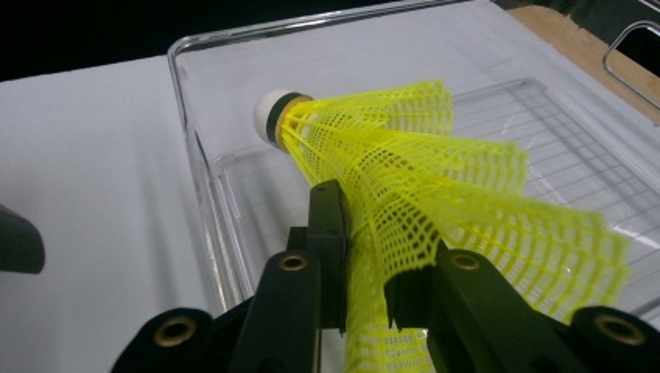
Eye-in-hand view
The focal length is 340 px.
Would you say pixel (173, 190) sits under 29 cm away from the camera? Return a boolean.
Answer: True
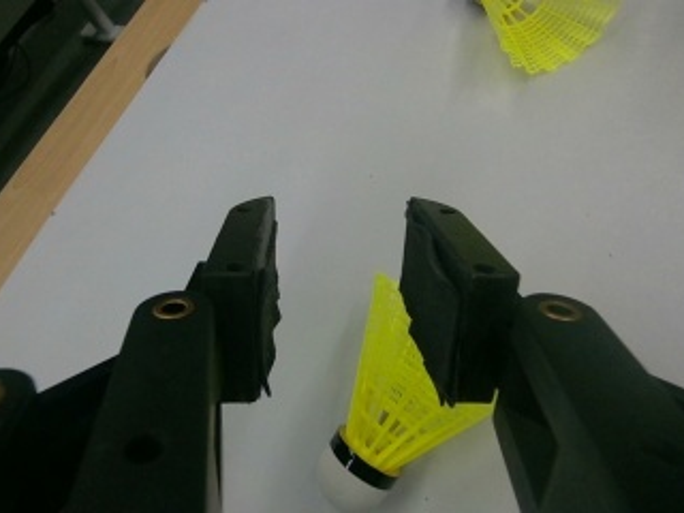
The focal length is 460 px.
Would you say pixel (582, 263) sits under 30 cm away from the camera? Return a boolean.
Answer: True
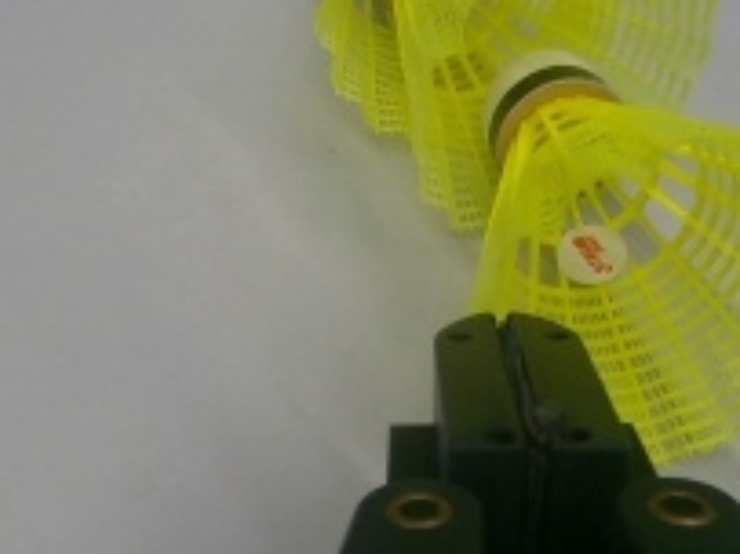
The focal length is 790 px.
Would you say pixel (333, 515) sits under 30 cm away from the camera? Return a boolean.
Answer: True
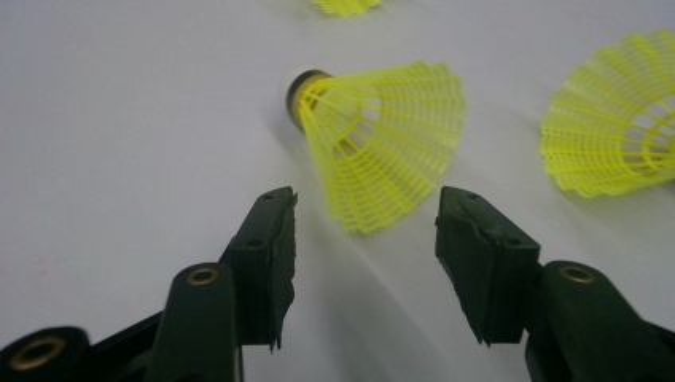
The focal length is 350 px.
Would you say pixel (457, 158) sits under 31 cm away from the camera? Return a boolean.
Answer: True
